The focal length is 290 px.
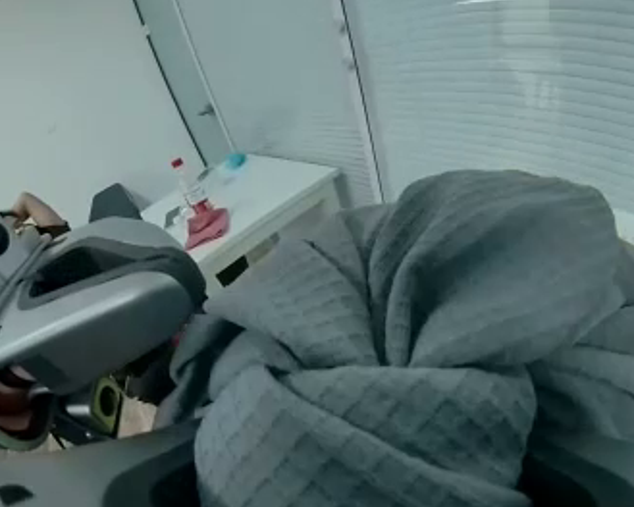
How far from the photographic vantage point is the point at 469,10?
16.36 inches

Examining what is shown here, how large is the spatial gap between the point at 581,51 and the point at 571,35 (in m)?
0.03

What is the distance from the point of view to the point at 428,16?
1.590 feet

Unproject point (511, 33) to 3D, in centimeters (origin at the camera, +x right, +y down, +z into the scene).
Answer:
(32.9, -40.4, 38.2)

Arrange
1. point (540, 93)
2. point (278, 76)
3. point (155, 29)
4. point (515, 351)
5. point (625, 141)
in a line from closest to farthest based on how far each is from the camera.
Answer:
point (515, 351), point (625, 141), point (540, 93), point (278, 76), point (155, 29)

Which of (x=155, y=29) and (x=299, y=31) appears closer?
(x=299, y=31)

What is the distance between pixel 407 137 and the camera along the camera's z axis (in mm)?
729

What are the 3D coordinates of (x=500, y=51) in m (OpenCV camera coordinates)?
(0.325, -0.388, 0.419)

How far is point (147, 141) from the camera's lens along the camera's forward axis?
87.37 inches

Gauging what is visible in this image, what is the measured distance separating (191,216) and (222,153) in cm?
115.3

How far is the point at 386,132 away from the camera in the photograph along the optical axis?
774mm

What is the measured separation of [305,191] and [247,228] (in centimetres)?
23.2

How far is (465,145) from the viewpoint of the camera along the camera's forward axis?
1.986 ft

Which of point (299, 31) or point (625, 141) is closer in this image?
point (625, 141)

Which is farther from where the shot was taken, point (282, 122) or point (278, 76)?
point (282, 122)

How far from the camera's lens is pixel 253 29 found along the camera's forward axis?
918 mm

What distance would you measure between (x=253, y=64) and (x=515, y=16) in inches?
37.73

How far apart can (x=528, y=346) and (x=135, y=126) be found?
2.76 m

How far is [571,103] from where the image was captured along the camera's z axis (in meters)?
0.36

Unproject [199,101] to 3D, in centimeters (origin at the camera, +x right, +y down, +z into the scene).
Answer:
(-76.6, -96.1, 173.5)

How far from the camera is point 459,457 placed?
0.214 feet

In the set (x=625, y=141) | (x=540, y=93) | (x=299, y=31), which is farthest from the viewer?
(x=299, y=31)

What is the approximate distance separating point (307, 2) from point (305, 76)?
0.750 ft
